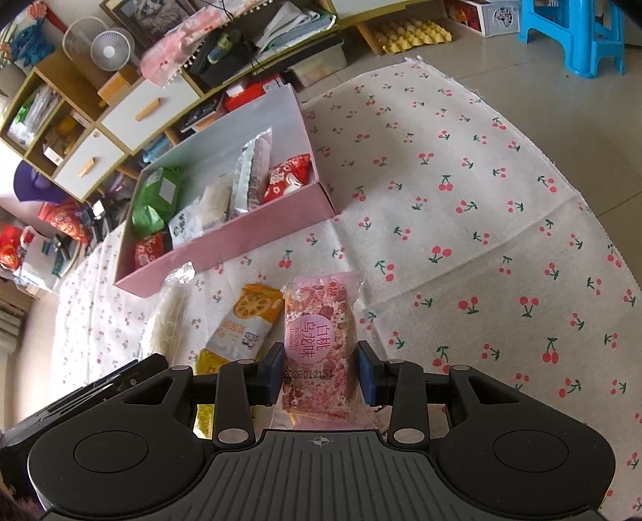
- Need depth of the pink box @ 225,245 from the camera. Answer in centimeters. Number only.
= 26.1
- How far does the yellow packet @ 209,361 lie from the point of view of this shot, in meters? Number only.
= 0.222
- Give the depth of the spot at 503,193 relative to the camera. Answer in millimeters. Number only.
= 196
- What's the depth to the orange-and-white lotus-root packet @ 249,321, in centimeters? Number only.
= 22.5
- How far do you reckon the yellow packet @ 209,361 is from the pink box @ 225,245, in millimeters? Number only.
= 104
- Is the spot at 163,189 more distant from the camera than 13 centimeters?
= yep
